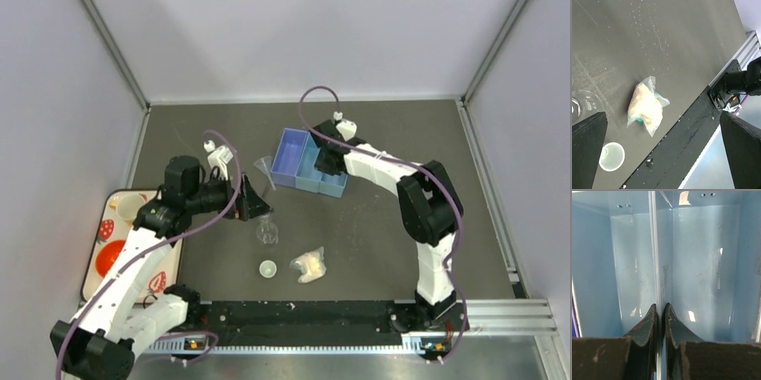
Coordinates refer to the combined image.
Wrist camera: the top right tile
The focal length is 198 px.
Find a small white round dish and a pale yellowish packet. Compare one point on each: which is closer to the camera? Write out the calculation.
Small white round dish: at (612, 156), depth ≈ 32.0 cm
Pale yellowish packet: at (644, 107), depth ≈ 36.5 cm
Compare the depths: 32.0 < 36.5
Closer to the camera: small white round dish
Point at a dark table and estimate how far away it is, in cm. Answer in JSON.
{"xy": [598, 30], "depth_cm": 35.2}
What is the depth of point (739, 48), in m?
0.690
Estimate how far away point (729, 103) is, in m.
0.607
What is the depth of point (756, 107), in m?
0.741
